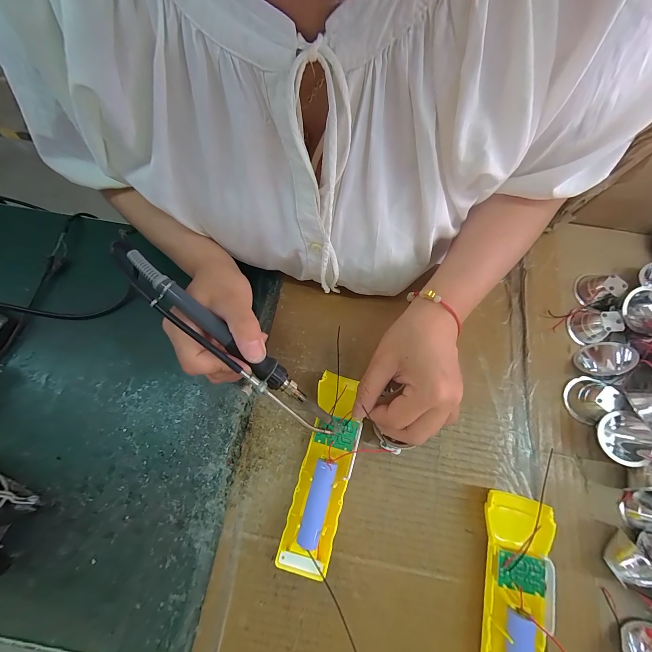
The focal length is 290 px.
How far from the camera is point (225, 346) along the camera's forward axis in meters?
0.22

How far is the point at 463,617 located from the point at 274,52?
411 millimetres

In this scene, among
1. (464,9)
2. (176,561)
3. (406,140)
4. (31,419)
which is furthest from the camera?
(31,419)

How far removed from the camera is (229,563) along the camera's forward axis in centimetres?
23.8

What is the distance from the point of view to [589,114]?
0.592 feet

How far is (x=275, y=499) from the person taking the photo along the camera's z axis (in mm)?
257

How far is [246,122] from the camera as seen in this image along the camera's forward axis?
0.597ft

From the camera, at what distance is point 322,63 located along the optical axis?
0.514 feet

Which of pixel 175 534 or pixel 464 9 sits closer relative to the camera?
pixel 464 9

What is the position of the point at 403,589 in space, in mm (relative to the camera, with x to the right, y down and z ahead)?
(64, 217, 239)

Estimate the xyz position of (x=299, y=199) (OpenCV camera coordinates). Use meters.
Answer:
(-0.019, -0.094, 0.215)

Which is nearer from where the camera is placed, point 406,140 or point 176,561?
point 406,140

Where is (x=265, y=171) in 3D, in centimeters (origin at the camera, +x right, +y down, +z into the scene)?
(-4.3, -10.9, 20.4)

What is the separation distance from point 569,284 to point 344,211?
262 mm

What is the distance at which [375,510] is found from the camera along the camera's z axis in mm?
258

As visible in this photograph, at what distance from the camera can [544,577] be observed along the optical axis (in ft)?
0.72

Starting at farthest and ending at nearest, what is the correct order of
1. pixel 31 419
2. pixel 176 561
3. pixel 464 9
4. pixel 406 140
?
pixel 31 419 → pixel 176 561 → pixel 406 140 → pixel 464 9

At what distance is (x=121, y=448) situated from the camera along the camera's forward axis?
27.1 cm

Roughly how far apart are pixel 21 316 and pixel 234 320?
9.89 inches

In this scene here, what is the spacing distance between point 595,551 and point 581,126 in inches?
12.86

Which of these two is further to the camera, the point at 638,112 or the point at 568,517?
the point at 568,517

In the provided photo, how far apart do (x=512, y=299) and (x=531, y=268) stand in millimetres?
39

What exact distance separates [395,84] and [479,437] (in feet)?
0.94
